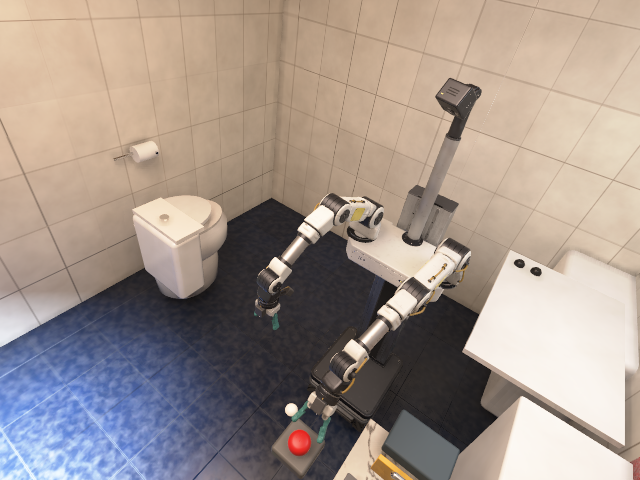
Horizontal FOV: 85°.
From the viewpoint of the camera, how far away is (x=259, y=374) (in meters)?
2.172

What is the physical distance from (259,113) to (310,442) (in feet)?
8.381

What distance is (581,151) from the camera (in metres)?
1.937

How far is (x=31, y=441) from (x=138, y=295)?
3.203ft

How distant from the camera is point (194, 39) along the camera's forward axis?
2150 millimetres

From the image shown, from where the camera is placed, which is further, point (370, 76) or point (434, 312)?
point (434, 312)

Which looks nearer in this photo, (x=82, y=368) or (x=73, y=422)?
(x=73, y=422)

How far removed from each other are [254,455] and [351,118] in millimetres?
2297

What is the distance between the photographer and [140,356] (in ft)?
7.064

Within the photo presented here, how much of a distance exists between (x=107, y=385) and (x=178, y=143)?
156.5 cm

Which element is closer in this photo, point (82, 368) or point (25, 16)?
point (25, 16)

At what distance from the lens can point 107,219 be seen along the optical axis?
2.248 meters

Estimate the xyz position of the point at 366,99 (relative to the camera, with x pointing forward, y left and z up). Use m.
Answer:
(2.541, -0.336, 1.017)

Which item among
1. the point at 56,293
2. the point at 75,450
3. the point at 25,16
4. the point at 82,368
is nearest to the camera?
the point at 25,16

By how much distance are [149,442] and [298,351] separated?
95.2cm

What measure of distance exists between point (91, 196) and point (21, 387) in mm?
1114

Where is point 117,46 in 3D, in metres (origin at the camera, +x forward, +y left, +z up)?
(1.825, 1.052, 1.006)

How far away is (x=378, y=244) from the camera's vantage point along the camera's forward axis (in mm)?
1423

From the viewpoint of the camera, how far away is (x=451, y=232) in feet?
8.621

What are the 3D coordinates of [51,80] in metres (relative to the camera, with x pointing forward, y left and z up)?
(1.666, 1.273, 0.756)

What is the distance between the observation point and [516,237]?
2361 millimetres

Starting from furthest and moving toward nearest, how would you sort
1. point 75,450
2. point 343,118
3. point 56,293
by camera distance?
point 343,118
point 56,293
point 75,450

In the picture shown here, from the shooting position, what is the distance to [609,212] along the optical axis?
6.527ft
